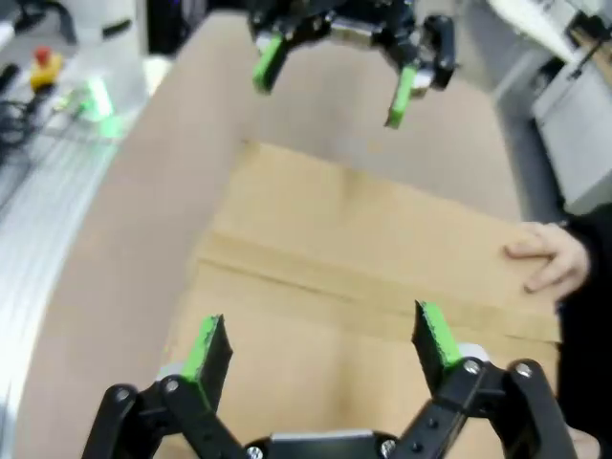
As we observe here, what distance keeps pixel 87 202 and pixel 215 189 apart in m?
0.269

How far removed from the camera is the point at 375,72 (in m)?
0.568

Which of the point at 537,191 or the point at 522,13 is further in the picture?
the point at 537,191

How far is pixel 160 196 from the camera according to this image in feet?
1.212

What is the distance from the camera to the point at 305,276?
249mm

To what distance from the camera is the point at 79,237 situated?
1.070 feet

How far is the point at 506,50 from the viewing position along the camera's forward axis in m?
2.773

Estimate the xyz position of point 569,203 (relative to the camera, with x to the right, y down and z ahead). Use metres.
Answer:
(1.659, -0.229, 1.752)

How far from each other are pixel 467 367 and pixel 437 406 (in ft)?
0.063

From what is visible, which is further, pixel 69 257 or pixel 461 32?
pixel 461 32

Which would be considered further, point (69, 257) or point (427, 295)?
point (69, 257)

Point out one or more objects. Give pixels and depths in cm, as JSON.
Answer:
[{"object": "box", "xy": [362, 249], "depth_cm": 27.2}]

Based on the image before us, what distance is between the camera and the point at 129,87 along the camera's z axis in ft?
1.793

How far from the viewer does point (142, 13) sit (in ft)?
4.432

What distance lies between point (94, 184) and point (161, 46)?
1.462m

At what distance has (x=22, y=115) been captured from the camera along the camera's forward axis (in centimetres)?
50.0

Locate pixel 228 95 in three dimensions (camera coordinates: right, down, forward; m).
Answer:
(-0.112, -0.207, 0.463)

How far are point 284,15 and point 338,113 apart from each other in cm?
28.4
